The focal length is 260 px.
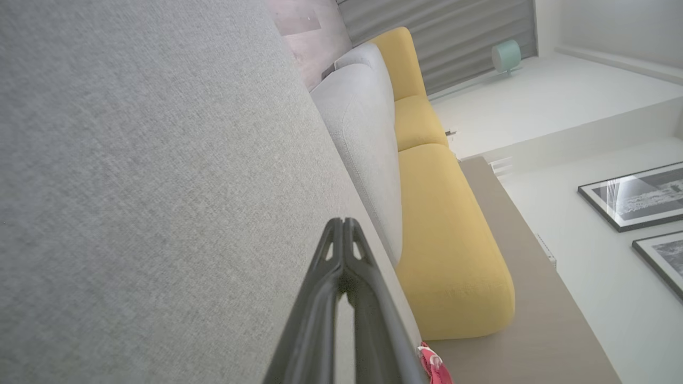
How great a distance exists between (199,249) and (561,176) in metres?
2.282

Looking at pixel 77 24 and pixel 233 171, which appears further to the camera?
pixel 233 171

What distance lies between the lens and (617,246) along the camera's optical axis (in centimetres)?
122.4

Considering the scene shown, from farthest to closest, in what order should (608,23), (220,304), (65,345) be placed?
(608,23) → (220,304) → (65,345)

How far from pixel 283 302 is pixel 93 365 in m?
0.118

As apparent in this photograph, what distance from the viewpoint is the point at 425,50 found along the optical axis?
325.9 centimetres

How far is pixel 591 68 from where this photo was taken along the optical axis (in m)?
2.327

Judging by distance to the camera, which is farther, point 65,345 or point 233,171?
point 233,171

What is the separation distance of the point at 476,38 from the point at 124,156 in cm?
401.0

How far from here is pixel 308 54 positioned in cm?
160.1

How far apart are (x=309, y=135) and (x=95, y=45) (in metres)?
0.224

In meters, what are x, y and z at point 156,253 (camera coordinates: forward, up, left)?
(0.131, -0.026, 0.094)

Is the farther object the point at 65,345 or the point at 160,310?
the point at 160,310

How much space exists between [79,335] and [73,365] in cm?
1.1

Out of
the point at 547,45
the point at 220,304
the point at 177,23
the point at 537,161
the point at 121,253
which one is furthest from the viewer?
the point at 547,45

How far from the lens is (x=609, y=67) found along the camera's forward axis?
2.200 meters

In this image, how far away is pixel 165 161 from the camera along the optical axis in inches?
5.72

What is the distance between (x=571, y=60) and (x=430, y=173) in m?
2.688

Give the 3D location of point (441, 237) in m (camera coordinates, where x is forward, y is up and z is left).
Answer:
(1.009, -0.130, -0.387)

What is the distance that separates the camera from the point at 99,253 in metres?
0.110

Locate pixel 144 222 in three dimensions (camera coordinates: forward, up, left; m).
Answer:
(0.129, -0.010, 0.099)

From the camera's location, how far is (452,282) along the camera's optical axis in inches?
33.49

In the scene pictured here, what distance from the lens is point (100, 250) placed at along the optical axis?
0.362ft
